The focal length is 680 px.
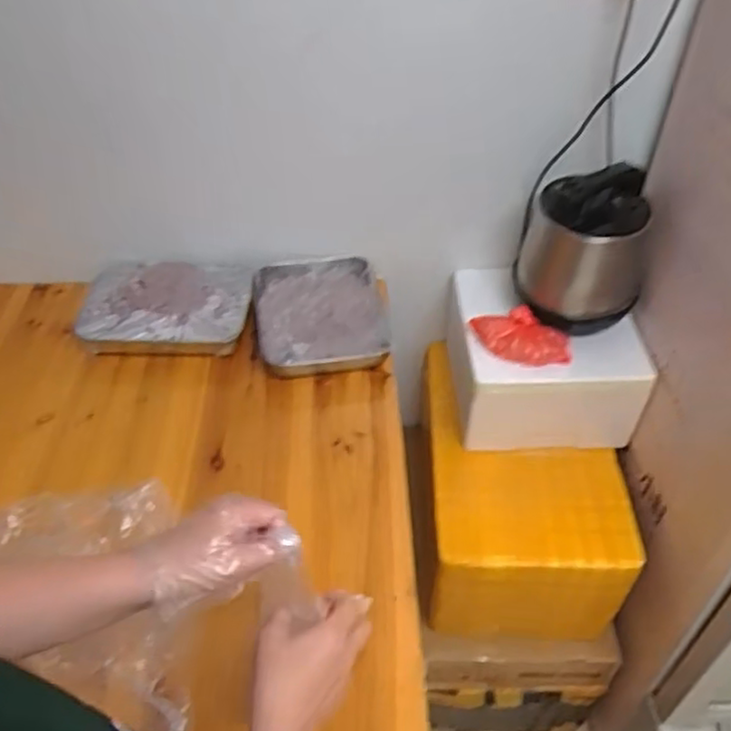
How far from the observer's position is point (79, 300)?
3.813 ft

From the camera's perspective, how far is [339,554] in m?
0.87

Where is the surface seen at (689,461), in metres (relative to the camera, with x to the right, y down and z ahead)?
(0.482, 0.143, 1.012)

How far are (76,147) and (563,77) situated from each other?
2.544 ft

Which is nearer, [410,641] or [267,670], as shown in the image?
[267,670]

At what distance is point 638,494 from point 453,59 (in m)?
0.73

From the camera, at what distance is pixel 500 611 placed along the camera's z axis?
1.08 meters

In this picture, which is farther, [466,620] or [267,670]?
[466,620]

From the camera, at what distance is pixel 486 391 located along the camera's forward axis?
3.373 feet

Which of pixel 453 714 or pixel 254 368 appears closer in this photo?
pixel 254 368

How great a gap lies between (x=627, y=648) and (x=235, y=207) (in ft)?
3.31

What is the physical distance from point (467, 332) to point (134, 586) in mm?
688

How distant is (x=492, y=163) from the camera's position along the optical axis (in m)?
1.13

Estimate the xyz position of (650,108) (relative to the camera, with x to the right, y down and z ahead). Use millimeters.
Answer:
(420, -380, 1007)

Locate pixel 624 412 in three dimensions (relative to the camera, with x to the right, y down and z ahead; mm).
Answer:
(414, 74, 1088)

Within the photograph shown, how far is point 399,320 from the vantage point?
4.350 feet

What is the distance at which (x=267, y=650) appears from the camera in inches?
21.15

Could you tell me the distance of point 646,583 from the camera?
3.618 feet

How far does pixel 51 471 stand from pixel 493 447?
67.1cm

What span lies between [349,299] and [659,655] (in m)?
0.77

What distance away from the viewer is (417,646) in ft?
2.41

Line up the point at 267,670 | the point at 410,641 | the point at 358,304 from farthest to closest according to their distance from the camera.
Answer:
1. the point at 358,304
2. the point at 410,641
3. the point at 267,670

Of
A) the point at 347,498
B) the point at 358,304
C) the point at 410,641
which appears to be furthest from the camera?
the point at 358,304
